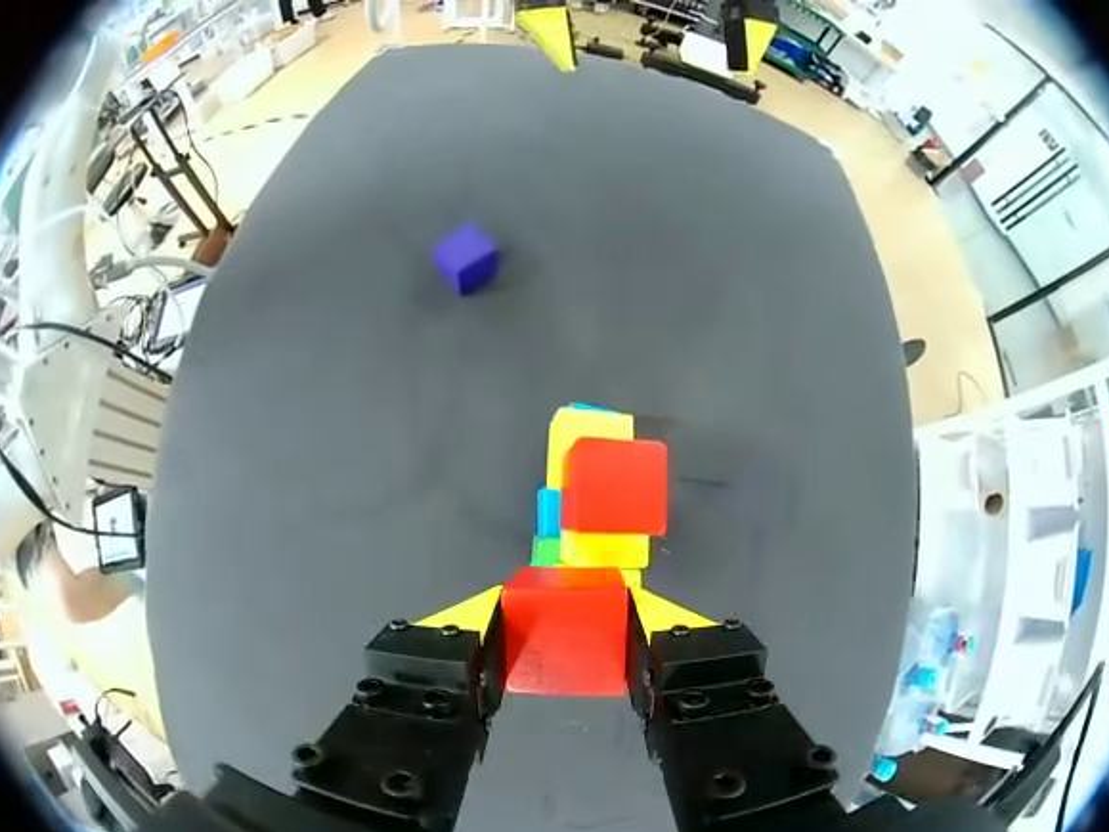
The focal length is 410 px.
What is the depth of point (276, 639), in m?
0.184
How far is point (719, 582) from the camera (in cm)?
24.3
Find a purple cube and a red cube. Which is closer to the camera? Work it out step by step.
Purple cube: at (467, 257), depth ≈ 22.3 cm
Red cube: at (616, 479), depth ≈ 12.1 cm
Comparison: 12.1 < 22.3
Closer to the camera: red cube
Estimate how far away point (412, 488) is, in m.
0.221
